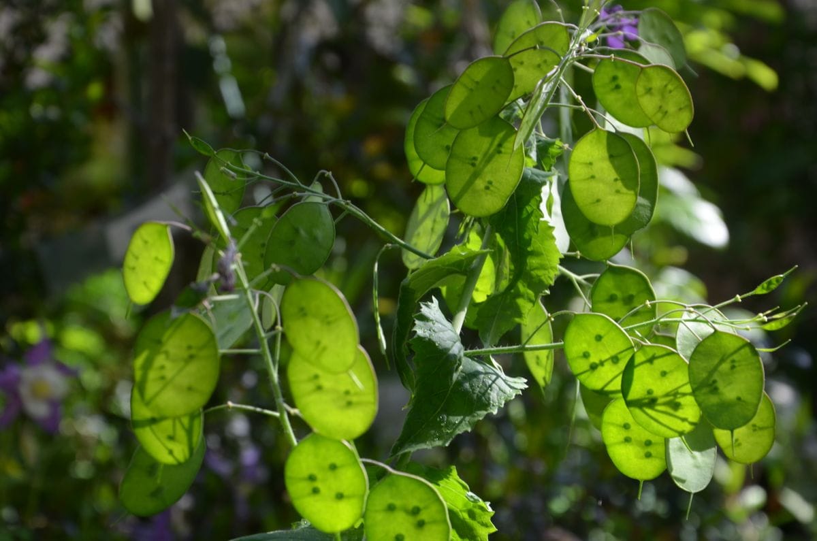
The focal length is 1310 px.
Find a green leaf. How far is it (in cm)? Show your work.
Location: (449, 386)
Edges: (436, 299), (444, 444)
Size in the image = √((444 − 436)² + (444 − 299)²) = 145 px
Physical size ≈ 6.6 cm
Distance from the camera = focal length × physical size ÷ size in the image = 1310 × 6.6 ÷ 145 = 59.6 cm
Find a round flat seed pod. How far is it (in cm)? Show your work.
Location: (175, 365)
Edges: (170, 416), (180, 316)
Size in the image = √((180 − 170)² + (416 − 316)²) = 100 px
Physical size ≈ 3.7 cm
Distance from the camera = focal length × physical size ÷ size in the image = 1310 × 3.7 ÷ 100 = 48.5 cm
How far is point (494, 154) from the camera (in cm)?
57.1
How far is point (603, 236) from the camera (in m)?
0.611
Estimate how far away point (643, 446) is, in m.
0.584
